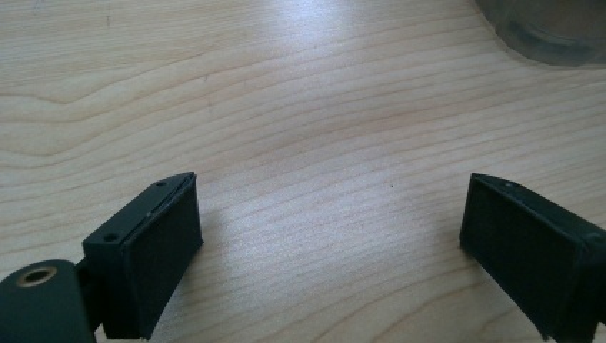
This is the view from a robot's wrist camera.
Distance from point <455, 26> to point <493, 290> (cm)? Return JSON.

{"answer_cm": 12.0}

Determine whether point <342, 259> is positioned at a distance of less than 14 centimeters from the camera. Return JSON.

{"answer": true}

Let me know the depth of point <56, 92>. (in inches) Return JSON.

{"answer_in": 5.0}

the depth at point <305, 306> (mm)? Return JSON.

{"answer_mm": 91}

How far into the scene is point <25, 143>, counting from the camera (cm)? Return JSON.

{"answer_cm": 11.7}

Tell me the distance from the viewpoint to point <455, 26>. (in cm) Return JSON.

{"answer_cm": 14.7}

